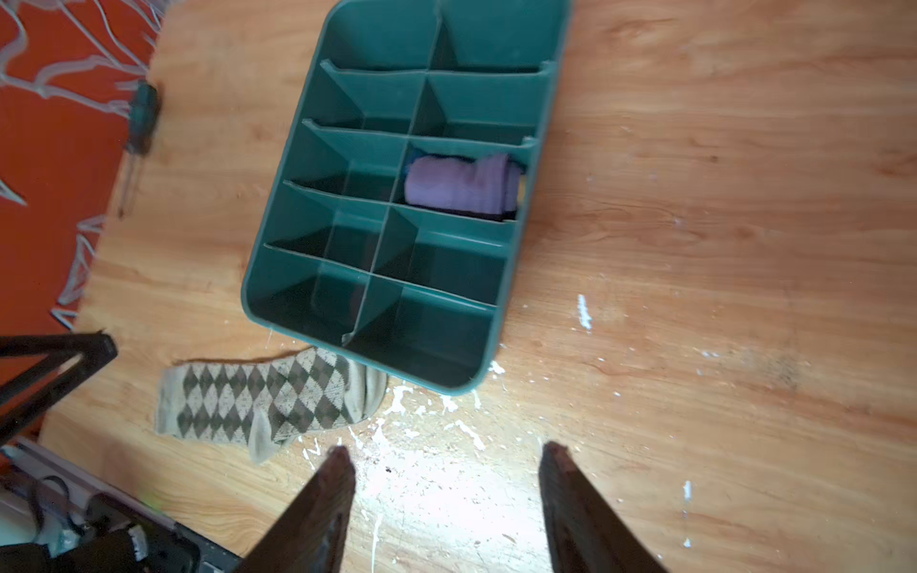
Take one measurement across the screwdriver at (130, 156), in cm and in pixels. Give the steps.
Real size ≈ 19.2 cm
Opposite edges: (117, 208), (150, 85)
Apparent size = √((150 - 117)² + (208 - 85)²) = 127 px
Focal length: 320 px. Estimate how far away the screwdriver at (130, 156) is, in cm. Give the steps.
Depth = focal length × real size / apparent size = 320 × 19.2 / 127 = 48.4 cm
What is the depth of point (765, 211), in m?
0.252
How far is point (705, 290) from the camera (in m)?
0.255
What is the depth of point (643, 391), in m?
0.257
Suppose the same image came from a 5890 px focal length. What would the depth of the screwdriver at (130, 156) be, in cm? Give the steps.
Depth = focal length × real size / apparent size = 5890 × 19.2 / 127 = 890.5 cm
